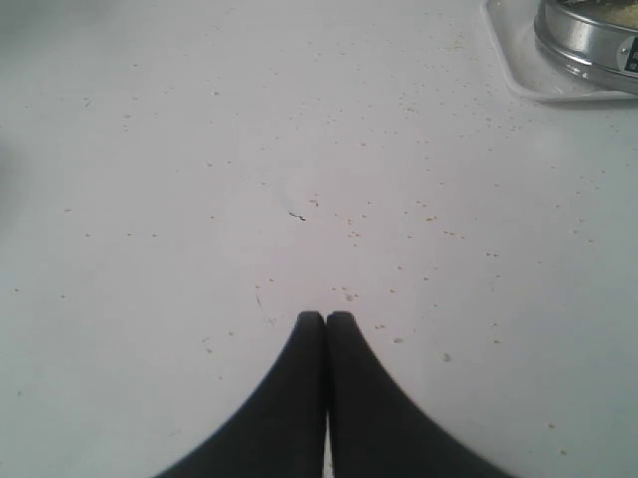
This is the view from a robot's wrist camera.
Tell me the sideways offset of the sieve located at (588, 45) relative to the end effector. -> Right: 20.0 cm.
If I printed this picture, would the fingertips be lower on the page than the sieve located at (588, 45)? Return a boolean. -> True.
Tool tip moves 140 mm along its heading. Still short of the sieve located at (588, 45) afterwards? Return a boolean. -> True
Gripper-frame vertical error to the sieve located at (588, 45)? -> Up: 6.2 cm.
